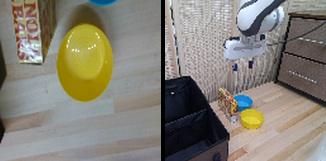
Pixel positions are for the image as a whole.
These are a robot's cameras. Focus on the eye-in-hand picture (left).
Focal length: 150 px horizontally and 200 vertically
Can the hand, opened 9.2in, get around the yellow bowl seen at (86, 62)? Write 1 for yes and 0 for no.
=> 1
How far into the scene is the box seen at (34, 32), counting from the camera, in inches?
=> 7.8in.
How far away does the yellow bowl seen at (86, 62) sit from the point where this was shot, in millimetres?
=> 341mm.
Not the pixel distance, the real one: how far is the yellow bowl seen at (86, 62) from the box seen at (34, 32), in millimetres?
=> 160mm.
